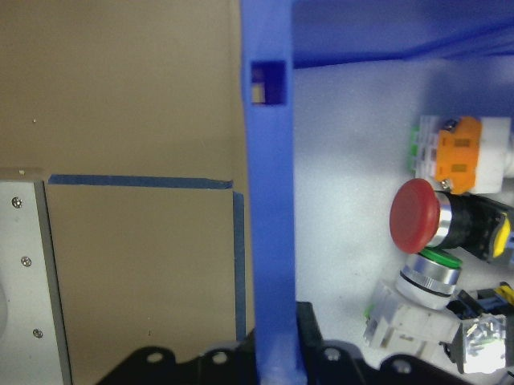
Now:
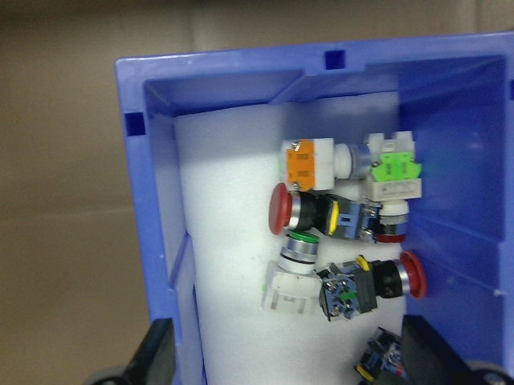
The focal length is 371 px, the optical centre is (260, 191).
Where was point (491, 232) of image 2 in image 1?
out of view
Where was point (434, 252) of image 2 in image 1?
out of view
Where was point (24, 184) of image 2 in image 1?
out of view
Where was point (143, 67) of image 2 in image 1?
out of view
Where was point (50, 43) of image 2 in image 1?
out of view
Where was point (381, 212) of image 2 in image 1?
out of view
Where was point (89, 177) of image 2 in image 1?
out of view
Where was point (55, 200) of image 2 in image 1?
out of view
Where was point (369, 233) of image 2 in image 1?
out of view
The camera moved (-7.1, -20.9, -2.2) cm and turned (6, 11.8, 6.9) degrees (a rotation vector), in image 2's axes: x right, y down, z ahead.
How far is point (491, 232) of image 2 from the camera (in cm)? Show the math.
In image 1: out of view, so can't triangulate
Depth by eye: about 20.8 cm
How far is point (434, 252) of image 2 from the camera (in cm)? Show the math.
In image 1: out of view, so can't triangulate
Depth by eye: about 26.1 cm
